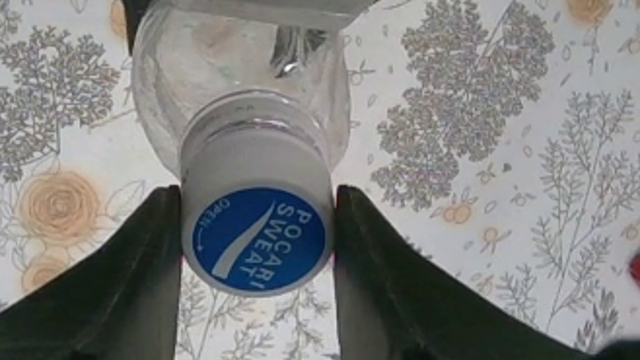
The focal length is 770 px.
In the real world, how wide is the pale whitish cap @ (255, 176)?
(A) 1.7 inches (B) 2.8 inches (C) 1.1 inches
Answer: (C) 1.1 inches
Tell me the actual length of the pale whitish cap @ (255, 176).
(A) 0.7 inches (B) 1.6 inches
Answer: (B) 1.6 inches
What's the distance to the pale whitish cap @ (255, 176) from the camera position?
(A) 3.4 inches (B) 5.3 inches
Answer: (B) 5.3 inches
